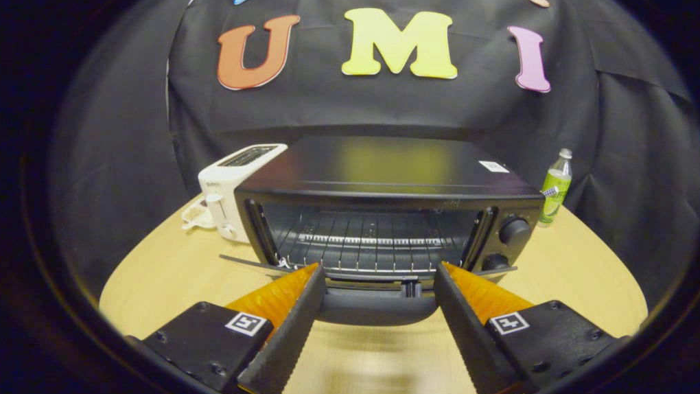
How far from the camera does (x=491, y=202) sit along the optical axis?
16.6 cm

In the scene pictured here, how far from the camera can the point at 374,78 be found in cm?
50.6

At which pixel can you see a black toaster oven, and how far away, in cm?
(388, 207), 17.8 cm

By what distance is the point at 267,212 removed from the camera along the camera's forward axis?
0.782 feet

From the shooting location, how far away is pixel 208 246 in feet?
1.183

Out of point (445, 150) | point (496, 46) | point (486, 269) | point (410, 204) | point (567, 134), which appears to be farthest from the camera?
point (567, 134)

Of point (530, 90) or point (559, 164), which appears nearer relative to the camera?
point (559, 164)

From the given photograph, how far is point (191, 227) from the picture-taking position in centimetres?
41.1

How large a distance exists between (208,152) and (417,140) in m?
0.685

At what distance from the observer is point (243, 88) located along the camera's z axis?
21.39 inches

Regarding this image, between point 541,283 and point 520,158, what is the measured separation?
1.645 ft

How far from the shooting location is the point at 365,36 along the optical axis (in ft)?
1.504

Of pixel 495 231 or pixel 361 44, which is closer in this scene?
pixel 495 231

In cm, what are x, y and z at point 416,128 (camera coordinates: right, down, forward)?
(17.0, -20.7, 54.3)

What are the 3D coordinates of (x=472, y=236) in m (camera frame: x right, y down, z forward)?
(0.123, 0.048, 0.202)

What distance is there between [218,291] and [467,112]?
70.8 cm

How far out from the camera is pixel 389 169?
0.225 m
